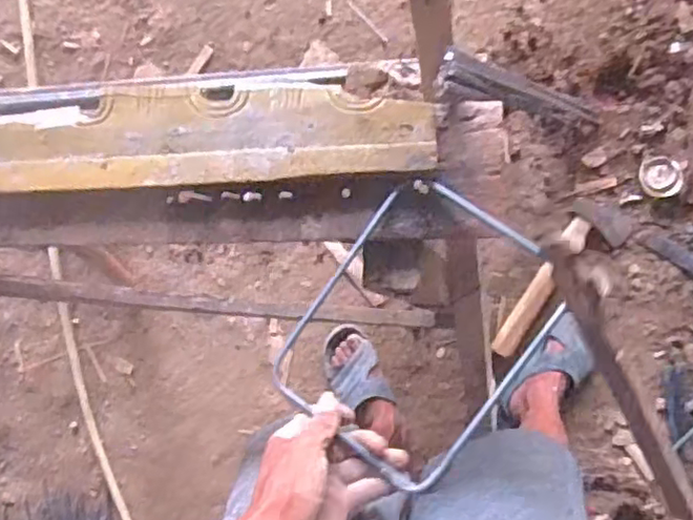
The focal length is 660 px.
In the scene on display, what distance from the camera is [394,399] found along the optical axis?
1363 millimetres

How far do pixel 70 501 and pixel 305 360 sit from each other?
0.710 meters

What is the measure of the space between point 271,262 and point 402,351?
0.335 metres

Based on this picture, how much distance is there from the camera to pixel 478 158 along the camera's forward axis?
0.585m

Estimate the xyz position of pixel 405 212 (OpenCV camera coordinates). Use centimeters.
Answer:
(5.3, -4.2, 60.9)

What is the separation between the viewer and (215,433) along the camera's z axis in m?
1.471

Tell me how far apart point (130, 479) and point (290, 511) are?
1.227m

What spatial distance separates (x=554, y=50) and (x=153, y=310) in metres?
0.999

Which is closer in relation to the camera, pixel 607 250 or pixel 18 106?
pixel 18 106

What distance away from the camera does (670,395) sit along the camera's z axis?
138.2 centimetres

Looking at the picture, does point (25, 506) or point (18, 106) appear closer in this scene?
point (18, 106)

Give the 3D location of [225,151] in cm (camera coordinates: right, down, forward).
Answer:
(-10.9, -9.6, 59.6)

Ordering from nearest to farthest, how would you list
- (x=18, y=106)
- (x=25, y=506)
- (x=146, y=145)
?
(x=146, y=145), (x=18, y=106), (x=25, y=506)

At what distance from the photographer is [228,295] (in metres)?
1.446

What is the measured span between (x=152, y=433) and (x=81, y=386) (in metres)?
0.205

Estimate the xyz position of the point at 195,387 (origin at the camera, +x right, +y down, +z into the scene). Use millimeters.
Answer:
(-346, 292, 1488)

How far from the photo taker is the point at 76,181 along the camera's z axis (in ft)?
2.027

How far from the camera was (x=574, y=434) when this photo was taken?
1.409 meters

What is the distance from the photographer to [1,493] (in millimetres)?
1691

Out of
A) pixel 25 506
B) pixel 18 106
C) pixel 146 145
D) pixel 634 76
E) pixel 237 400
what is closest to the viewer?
pixel 146 145

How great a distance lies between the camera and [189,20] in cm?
139.2

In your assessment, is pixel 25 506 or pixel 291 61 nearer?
pixel 291 61

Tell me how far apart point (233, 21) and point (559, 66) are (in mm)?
655
